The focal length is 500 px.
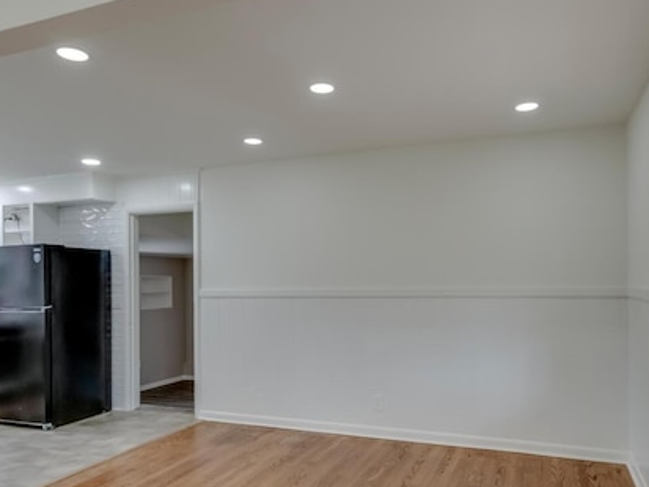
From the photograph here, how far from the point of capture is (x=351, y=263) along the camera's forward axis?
421 centimetres

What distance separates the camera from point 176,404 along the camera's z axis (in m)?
5.37

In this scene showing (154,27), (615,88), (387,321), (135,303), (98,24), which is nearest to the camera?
(98,24)

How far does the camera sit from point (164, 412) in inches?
198

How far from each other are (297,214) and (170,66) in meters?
2.04

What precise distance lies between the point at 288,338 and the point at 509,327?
1.89m

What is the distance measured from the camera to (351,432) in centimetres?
409

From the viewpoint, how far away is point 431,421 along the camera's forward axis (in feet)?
12.6

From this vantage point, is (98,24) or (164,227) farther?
(164,227)

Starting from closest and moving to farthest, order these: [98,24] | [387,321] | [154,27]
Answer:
1. [98,24]
2. [154,27]
3. [387,321]

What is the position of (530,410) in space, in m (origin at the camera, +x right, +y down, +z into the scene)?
(1.53, 1.24, 3.54)

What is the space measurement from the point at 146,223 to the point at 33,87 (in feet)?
9.18

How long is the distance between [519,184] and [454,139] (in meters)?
0.60

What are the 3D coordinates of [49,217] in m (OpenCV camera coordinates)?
(-2.91, -0.26, 5.52)

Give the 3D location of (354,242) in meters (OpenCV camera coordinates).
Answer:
(0.26, 0.00, 4.20)

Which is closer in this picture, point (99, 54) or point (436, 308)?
point (99, 54)

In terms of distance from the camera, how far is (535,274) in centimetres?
359

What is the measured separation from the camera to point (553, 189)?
3.57 meters

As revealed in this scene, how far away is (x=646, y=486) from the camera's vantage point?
8.59 ft

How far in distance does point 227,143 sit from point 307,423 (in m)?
2.43

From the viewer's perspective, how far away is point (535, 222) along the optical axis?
3616 millimetres

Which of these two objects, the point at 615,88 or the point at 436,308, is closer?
the point at 615,88

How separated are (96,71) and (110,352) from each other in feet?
11.3
